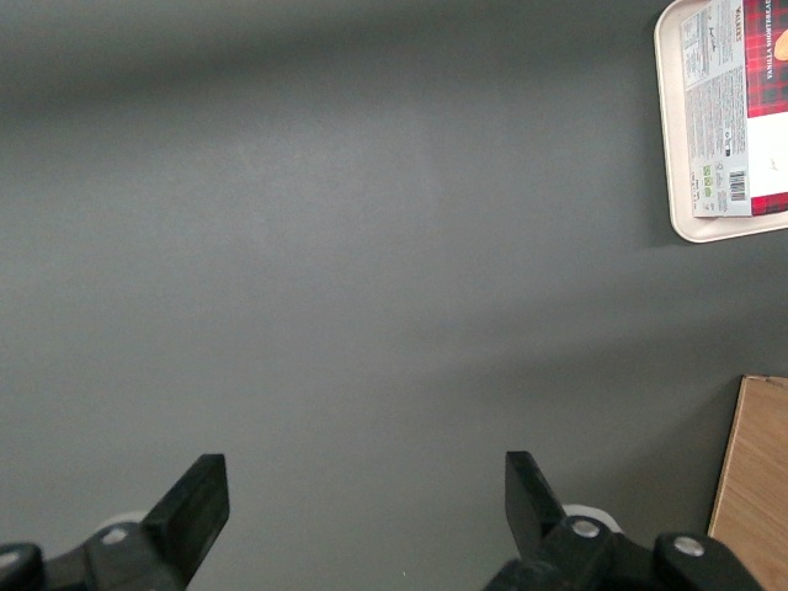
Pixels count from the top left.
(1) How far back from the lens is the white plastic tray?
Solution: 48.8 centimetres
